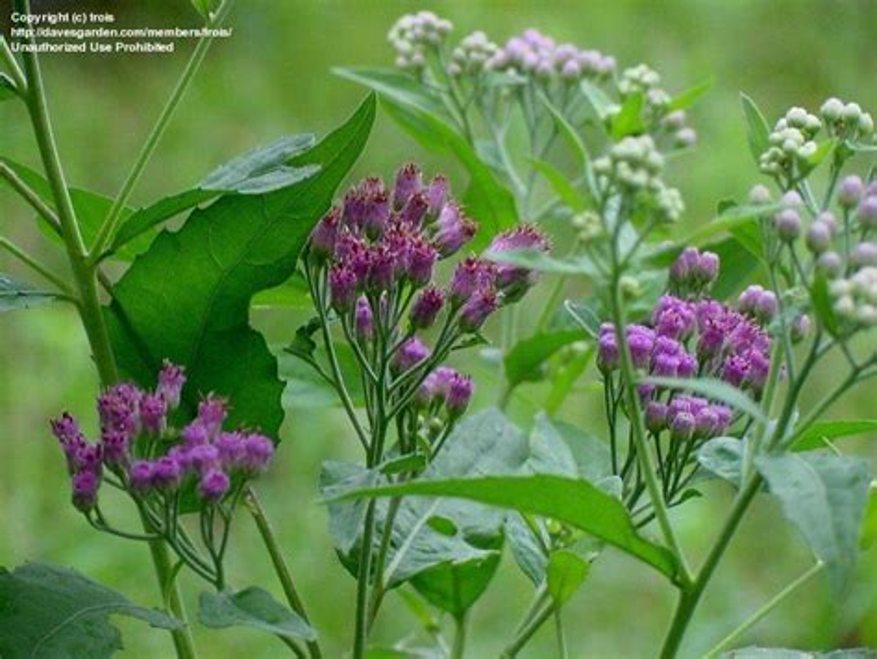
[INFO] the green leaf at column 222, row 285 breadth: 1.6 in.
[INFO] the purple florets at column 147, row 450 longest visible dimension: 1.6 in.
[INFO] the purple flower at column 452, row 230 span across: 0.3 in.
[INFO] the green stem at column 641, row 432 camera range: 17.3 in.
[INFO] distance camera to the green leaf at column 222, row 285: 19.9 in.
